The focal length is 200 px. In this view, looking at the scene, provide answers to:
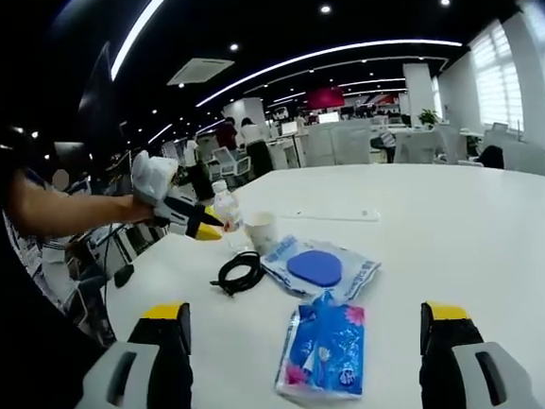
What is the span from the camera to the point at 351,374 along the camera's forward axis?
147mm

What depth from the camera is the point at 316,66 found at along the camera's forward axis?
400.4 cm

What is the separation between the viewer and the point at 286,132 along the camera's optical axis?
12.039ft

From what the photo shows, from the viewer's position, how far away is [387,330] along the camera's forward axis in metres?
0.19

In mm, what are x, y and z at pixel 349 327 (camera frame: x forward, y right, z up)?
(204, 93, -157)

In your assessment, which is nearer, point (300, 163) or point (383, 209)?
point (383, 209)

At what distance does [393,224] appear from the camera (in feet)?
1.37

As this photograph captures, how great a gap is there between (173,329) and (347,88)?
6482 mm

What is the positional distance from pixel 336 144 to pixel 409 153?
0.81 meters

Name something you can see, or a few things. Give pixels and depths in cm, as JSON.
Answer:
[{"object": "soft blue tissue packet", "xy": [327, 349], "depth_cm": 17.8}]

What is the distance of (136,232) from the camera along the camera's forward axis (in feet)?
5.44

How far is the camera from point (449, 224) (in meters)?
0.34

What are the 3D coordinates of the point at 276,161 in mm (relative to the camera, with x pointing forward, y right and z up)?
(3794, 64, 823)

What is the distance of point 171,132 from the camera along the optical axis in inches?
218.35

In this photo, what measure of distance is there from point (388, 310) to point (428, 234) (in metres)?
0.23

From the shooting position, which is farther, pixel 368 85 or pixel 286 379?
pixel 368 85

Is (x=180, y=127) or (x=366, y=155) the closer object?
(x=366, y=155)

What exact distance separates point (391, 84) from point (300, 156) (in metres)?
3.62
